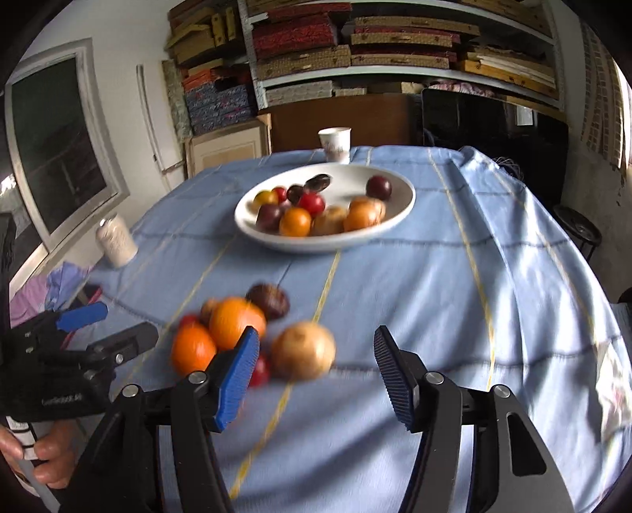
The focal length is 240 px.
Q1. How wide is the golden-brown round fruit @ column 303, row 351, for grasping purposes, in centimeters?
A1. Roughly 4.6 centimeters.

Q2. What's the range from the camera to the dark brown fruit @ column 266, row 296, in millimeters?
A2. Somewhere near 201 millimeters.

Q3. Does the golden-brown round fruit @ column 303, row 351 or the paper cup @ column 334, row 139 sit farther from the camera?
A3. It would be the paper cup.

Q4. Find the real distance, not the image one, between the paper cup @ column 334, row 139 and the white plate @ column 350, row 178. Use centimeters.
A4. Just about 14.3 centimeters.

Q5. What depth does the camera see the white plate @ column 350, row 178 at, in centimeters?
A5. 40.9 centimeters from the camera.

